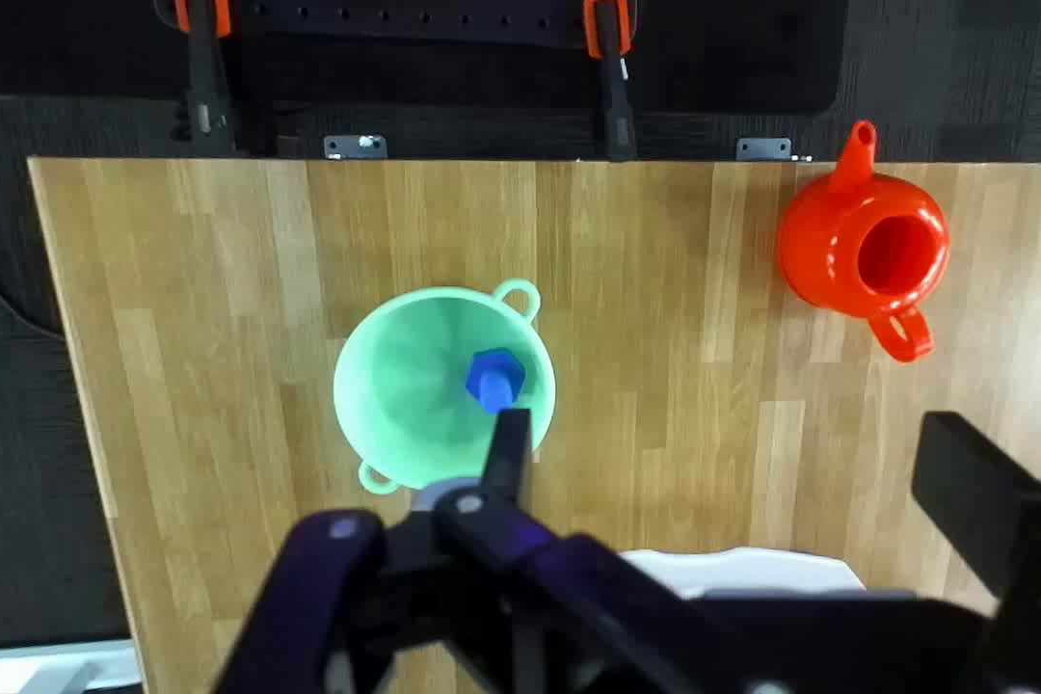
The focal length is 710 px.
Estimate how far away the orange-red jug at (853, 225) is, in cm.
50.7
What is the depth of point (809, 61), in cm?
51.6
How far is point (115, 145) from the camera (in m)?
1.127
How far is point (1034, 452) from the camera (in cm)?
66.0
